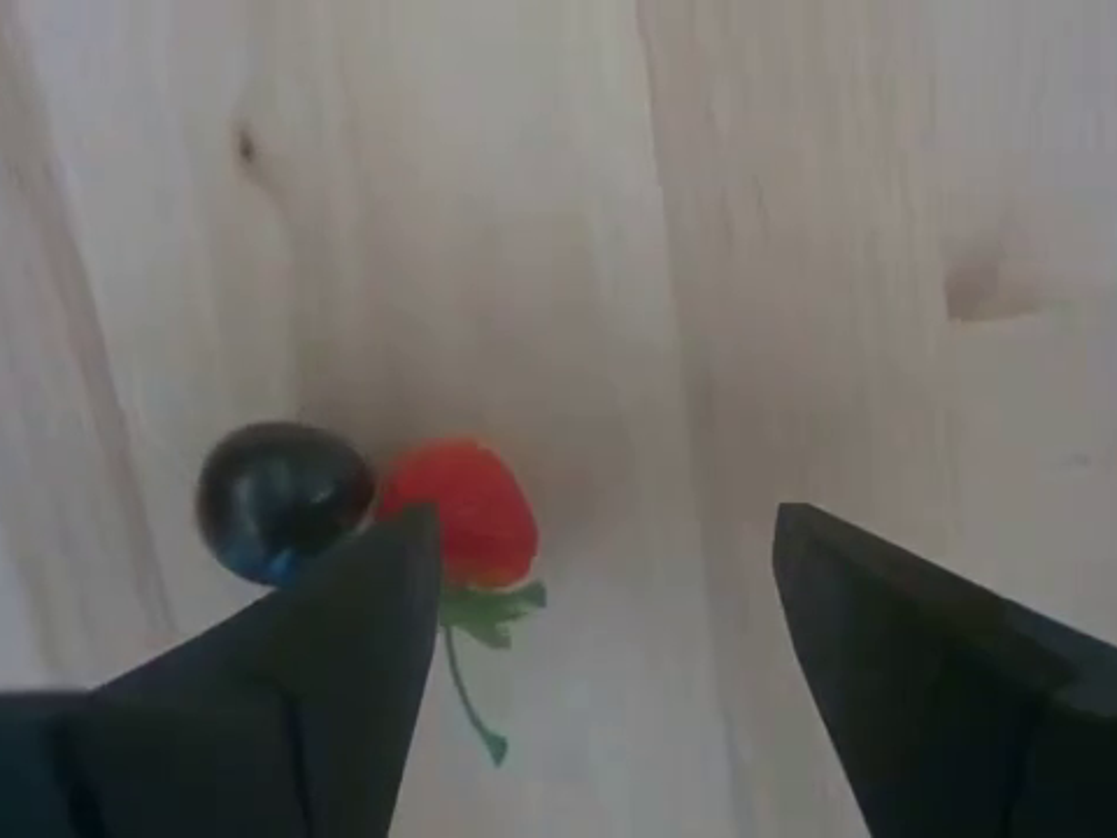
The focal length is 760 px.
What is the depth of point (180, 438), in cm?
13.0
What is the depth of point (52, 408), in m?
0.13
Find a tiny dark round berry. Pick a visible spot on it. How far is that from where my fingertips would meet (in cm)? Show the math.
Where the fingertips would meet: at (627, 549), depth ≈ 10.9 cm
Tiny dark round berry: at (282, 499), depth ≈ 10.8 cm
Forward = object depth - fingertip depth = 10.8 - 10.9 = -0.1 cm
Right of the fingertips ≈ -4.9 cm
Down from the fingertips ≈ -0.7 cm
Distance = √(forward² + right² + down²) = √((-0.1)² + (-4.9)² + (-0.7)²) = 5.0 cm
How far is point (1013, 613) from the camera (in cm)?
7.3
